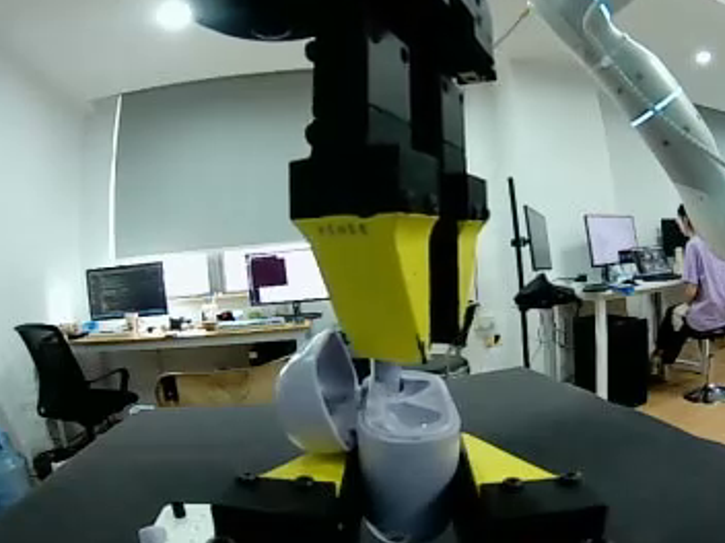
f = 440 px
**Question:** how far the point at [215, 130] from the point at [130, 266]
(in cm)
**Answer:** 108.2

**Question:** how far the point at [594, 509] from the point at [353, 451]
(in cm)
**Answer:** 6.2

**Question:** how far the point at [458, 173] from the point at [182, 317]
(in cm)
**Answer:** 277.8

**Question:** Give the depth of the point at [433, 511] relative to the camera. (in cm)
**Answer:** 9.9

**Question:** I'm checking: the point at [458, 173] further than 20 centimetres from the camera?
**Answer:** No.

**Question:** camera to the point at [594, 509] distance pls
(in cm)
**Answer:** 6.6

